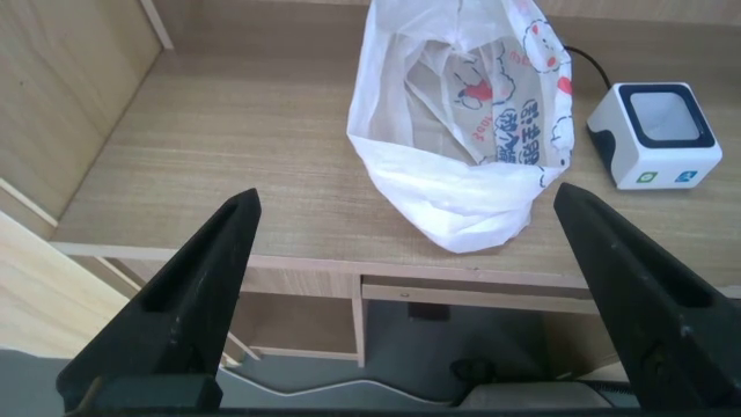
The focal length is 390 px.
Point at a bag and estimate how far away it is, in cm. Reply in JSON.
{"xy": [464, 138], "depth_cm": 45.6}
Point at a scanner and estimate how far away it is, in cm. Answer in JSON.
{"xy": [651, 132], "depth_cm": 40.2}
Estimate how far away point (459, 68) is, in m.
0.532
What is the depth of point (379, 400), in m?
0.942
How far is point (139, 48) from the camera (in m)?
0.505
